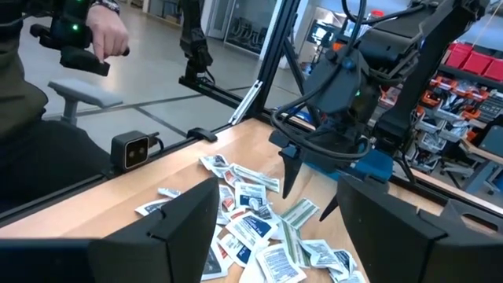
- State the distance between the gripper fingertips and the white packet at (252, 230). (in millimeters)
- 247 mm
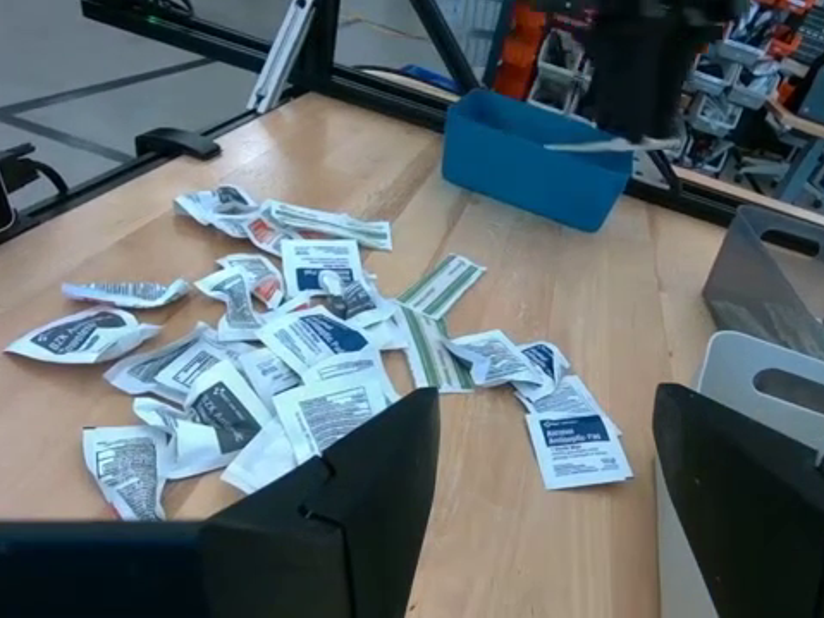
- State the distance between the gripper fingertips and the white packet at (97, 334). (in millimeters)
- 271 mm
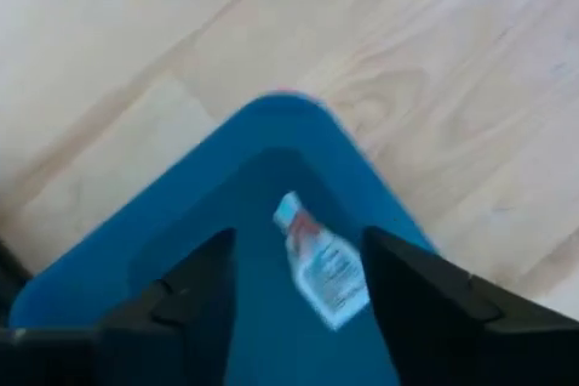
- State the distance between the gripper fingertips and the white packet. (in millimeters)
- 71 mm
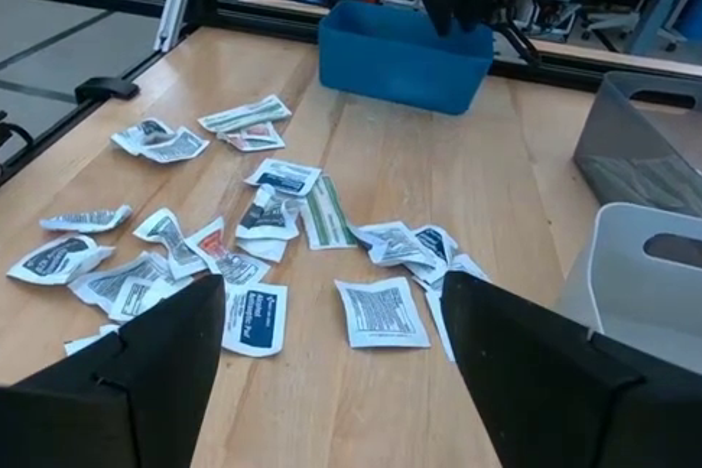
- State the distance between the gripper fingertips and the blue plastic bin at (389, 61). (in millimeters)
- 430 mm
